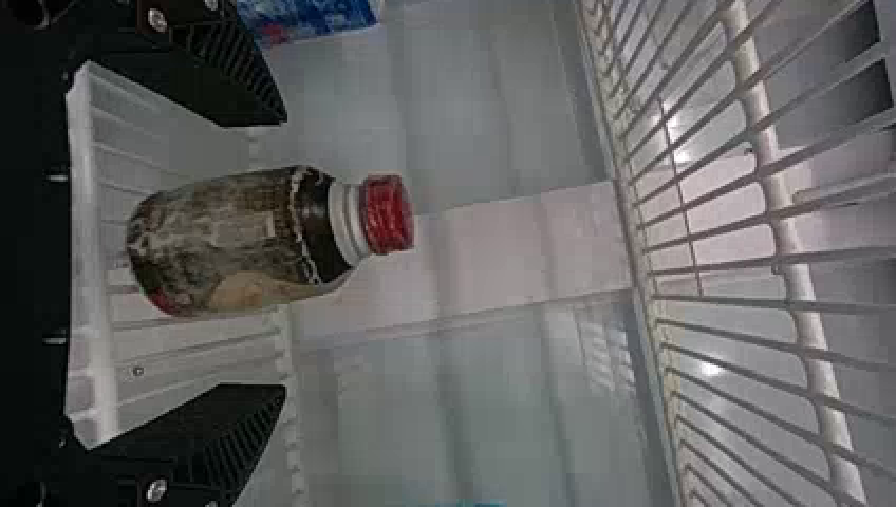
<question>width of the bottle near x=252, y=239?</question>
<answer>I'd estimate 0.063 m.</answer>
